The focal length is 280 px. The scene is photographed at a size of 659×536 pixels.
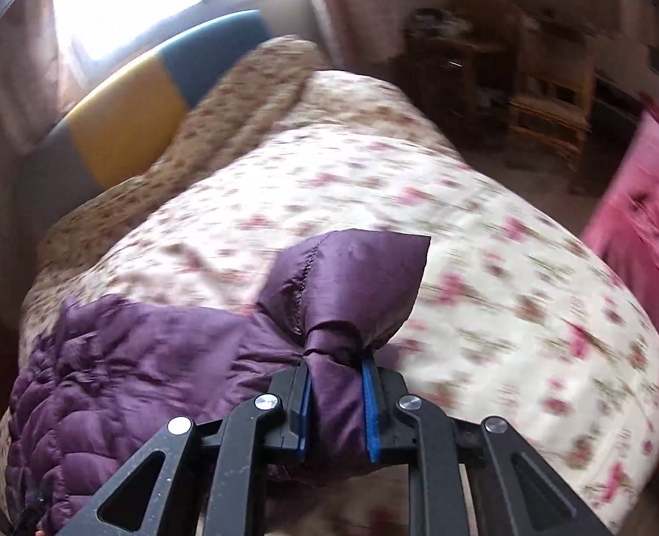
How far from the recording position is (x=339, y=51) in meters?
0.887

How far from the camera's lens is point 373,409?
0.072 metres

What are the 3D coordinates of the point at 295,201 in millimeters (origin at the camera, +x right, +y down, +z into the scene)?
(-44, -85, 358)

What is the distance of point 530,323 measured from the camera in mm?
195

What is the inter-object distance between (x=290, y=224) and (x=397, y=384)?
27.1 cm

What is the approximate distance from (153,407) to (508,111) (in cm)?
165.7

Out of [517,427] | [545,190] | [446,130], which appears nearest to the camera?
[517,427]

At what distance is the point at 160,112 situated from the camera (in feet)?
2.200

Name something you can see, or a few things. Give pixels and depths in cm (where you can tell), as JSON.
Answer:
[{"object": "sleeve", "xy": [352, 285], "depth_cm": 11.4}, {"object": "pink bedspread", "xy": [657, 229]}]

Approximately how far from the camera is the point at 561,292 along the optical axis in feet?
0.652

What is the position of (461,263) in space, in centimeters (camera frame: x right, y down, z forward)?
(12.4, -0.5, 24.7)

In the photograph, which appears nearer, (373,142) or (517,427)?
(517,427)

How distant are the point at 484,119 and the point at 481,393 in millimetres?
1392

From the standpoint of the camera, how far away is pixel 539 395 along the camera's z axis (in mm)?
158

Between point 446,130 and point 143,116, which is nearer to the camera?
point 143,116

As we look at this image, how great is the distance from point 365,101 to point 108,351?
695 mm

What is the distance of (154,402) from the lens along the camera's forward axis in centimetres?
19.5

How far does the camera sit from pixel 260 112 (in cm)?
76.7
